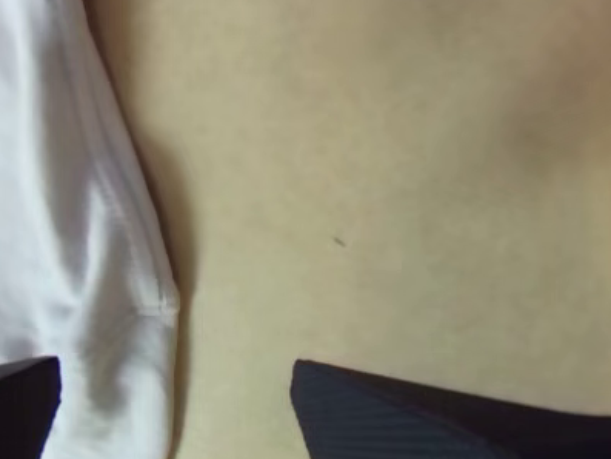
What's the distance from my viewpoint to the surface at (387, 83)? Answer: 14.0 cm.
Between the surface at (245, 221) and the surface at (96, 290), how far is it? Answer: 5.8 cm.
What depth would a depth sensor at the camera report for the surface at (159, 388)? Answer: 18.1 cm.
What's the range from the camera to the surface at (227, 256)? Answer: 16.2 cm.
